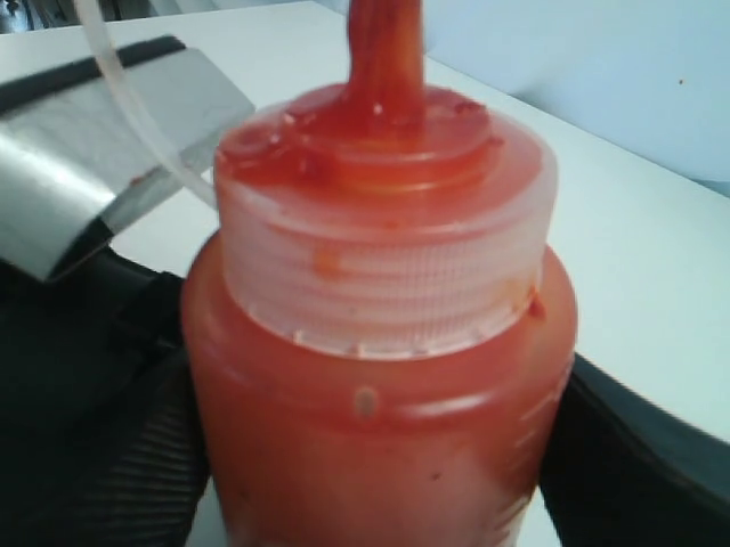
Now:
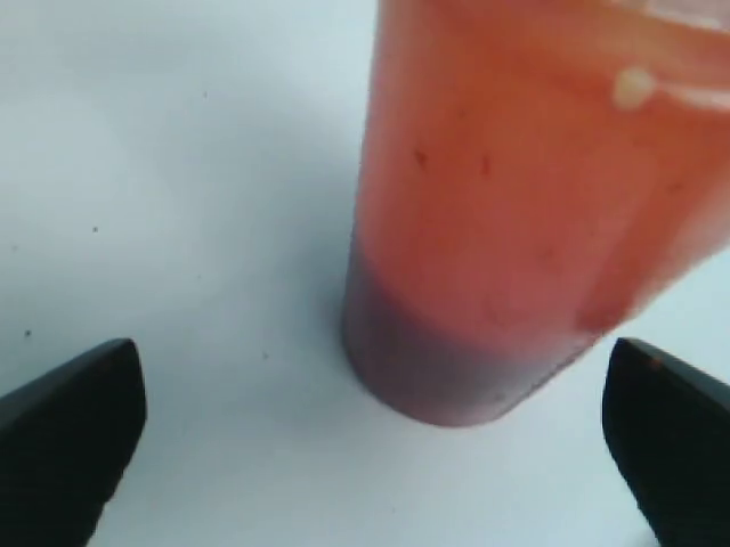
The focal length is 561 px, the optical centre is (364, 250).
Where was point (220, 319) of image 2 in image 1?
out of view
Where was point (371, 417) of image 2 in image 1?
out of view
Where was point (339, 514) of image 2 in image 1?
out of view
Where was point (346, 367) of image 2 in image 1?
out of view
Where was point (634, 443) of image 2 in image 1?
on the gripper
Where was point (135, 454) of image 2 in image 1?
on the gripper
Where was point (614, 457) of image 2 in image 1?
on the gripper
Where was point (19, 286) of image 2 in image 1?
out of view
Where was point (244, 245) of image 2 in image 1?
hidden
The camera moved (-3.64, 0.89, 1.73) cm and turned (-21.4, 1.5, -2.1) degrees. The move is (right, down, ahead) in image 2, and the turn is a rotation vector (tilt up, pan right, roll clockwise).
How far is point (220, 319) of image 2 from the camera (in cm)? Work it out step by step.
In image 1: out of view, so can't triangulate
Depth ≈ 19.6 cm
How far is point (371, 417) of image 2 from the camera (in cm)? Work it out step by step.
In image 1: out of view, so can't triangulate
Depth ≈ 18.4 cm
